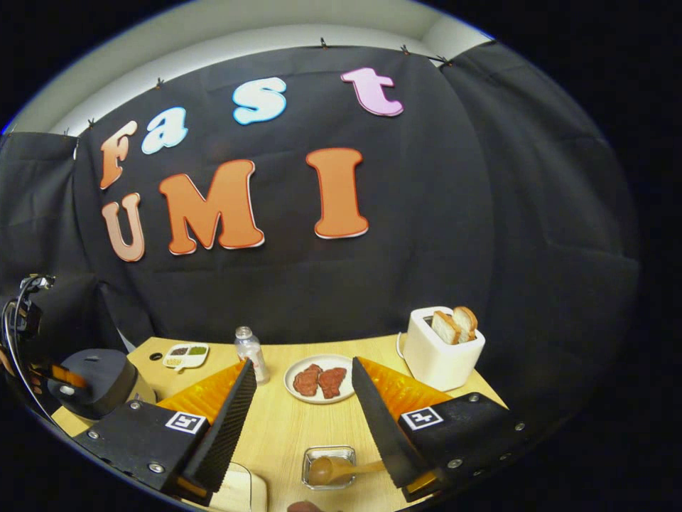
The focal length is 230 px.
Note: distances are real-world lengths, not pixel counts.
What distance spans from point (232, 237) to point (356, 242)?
391 millimetres

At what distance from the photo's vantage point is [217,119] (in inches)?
22.08

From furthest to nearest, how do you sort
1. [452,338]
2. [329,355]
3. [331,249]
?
[331,249], [329,355], [452,338]

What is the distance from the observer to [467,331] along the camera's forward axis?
42.1 cm

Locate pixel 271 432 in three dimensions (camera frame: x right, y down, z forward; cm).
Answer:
(-12.3, 42.6, 32.9)

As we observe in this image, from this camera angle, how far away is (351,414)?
1.285 ft

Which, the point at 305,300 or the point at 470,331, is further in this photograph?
the point at 305,300

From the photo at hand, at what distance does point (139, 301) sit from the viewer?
666 millimetres

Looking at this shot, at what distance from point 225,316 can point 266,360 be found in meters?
0.241

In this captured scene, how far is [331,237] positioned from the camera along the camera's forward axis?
0.696 meters

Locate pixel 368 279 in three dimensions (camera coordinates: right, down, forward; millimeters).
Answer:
(89, 86, 730)

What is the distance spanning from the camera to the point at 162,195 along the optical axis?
59.3 centimetres

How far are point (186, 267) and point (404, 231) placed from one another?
2.452 ft

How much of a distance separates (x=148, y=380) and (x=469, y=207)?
49.58 inches

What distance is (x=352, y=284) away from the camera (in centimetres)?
73.1

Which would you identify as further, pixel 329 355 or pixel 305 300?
pixel 305 300

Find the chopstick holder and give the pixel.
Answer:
[329,466]

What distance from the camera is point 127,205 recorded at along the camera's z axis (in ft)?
1.862

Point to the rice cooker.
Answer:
(91, 380)
